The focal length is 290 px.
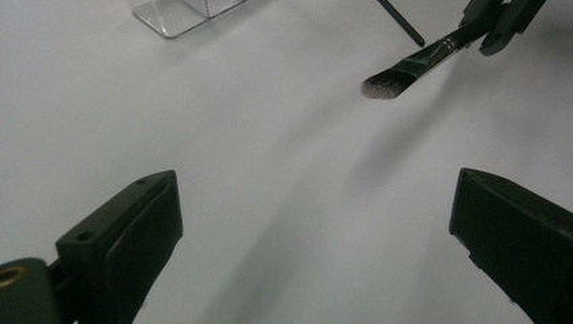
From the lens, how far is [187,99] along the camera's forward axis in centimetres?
21.0

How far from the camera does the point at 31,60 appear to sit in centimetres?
22.0

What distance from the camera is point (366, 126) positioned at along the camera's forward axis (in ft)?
0.682

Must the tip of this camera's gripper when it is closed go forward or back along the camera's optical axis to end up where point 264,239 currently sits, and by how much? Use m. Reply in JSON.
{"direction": "forward", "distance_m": 0.048}

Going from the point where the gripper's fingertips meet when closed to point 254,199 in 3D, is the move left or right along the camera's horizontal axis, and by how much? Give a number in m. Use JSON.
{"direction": "left", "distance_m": 0.029}

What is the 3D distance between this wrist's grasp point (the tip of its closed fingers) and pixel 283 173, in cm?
7.1

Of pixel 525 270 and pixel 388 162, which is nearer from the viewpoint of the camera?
pixel 525 270

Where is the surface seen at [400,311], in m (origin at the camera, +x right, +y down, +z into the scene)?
(0.057, 0.075, 0.147)

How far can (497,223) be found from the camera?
0.243ft

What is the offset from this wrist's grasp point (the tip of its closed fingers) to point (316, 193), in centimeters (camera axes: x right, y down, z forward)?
(0.9, 1.1, 6.4)

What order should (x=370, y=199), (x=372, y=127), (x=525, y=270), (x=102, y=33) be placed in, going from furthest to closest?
(x=102, y=33) > (x=372, y=127) > (x=370, y=199) > (x=525, y=270)

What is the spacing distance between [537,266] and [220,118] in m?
0.180

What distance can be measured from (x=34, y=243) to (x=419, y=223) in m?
0.211

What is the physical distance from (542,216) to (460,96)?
0.193 metres

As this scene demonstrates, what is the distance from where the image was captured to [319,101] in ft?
0.710

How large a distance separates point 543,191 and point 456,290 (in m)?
0.098

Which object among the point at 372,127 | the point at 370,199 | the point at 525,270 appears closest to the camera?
the point at 525,270

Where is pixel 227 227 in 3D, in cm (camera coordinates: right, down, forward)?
(-3.3, 3.6, 16.4)

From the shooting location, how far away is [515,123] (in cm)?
21.8

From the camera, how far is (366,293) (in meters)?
0.150

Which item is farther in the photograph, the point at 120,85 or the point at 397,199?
the point at 120,85

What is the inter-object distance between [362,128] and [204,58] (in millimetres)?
135

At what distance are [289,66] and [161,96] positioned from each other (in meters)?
0.100

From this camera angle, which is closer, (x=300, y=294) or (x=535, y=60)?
(x=300, y=294)

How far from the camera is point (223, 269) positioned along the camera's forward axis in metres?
0.152

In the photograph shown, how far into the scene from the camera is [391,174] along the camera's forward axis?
18.8cm

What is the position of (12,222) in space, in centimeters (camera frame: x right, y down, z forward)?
(-14.8, 3.2, 15.8)
